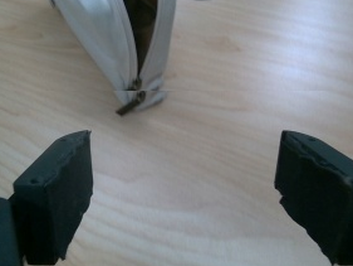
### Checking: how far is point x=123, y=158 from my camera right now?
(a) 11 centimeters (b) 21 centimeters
(b) 21 centimeters

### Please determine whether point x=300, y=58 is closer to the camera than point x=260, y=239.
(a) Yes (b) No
(b) No

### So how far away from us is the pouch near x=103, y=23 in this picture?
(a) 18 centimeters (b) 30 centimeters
(a) 18 centimeters

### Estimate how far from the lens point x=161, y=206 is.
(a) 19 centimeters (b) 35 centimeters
(a) 19 centimeters

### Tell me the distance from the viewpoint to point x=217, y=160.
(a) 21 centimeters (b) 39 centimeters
(a) 21 centimeters

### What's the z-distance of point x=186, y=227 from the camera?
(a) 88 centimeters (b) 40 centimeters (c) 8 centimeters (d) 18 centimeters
(d) 18 centimeters

